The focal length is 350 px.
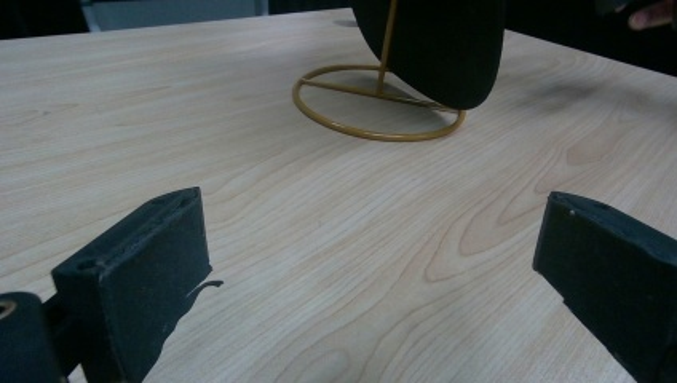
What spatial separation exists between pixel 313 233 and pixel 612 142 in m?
0.28

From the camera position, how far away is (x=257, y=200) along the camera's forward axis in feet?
0.66

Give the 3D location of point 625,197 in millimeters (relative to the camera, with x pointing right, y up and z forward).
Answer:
(194, -3, 233)

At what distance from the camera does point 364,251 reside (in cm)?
17.7

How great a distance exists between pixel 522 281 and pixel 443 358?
0.06 metres

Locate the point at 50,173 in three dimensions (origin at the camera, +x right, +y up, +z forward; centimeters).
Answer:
(-17.3, 1.1, 20.6)

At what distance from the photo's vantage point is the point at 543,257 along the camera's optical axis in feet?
0.29

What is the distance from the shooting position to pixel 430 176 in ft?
0.77

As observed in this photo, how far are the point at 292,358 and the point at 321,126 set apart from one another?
0.18 metres

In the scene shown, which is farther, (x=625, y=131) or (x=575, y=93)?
(x=575, y=93)

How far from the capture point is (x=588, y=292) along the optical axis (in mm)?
76

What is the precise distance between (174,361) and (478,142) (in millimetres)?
249

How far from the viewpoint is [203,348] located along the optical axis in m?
0.13

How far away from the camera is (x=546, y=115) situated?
1.084 ft

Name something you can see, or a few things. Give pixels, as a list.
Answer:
- gold wire stand (376, 112)

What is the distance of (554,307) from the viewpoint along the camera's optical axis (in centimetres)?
15.9

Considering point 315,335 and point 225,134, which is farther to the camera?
point 225,134

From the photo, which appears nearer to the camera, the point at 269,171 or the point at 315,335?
the point at 315,335
